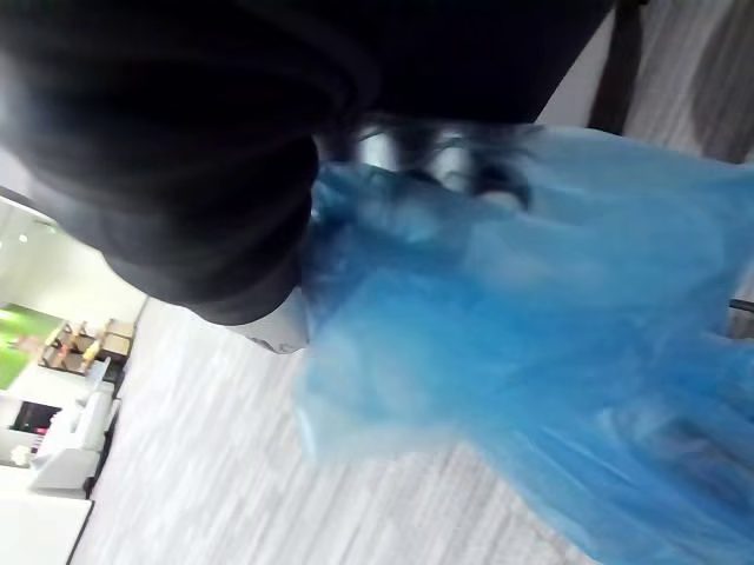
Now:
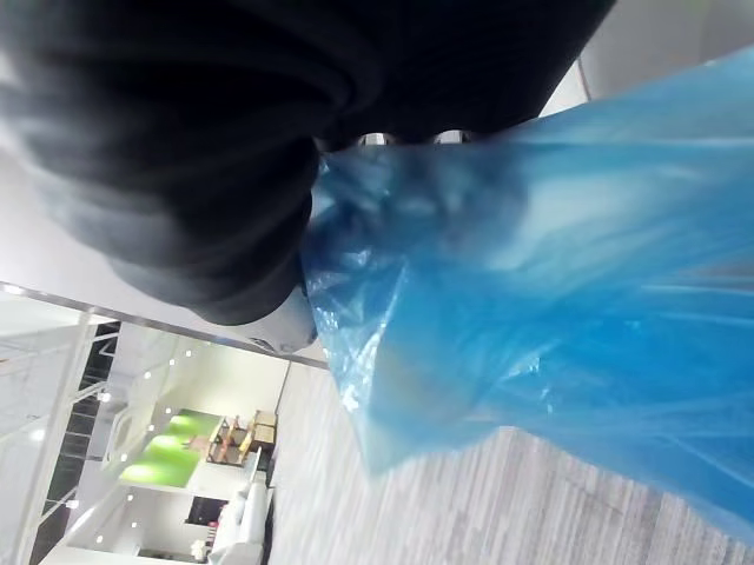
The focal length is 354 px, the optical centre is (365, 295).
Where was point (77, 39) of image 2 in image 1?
on the gripper
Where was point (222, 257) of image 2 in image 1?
on the gripper
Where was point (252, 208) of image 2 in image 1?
on the gripper
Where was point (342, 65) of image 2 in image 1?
on the gripper
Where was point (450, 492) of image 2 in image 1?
[280, 398]
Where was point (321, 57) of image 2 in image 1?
on the gripper
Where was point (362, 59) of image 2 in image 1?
on the gripper
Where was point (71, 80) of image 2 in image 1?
on the gripper
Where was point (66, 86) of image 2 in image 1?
on the gripper
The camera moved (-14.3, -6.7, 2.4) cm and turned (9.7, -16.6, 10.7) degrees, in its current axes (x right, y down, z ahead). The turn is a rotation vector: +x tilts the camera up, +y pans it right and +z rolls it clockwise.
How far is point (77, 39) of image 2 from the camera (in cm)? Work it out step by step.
In image 1: it moves with the camera, so can't triangulate
Depth by eye ≈ 3.3 cm
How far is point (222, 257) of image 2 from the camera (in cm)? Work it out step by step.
In image 1: it moves with the camera, so can't triangulate
Depth by eye ≈ 5.6 cm
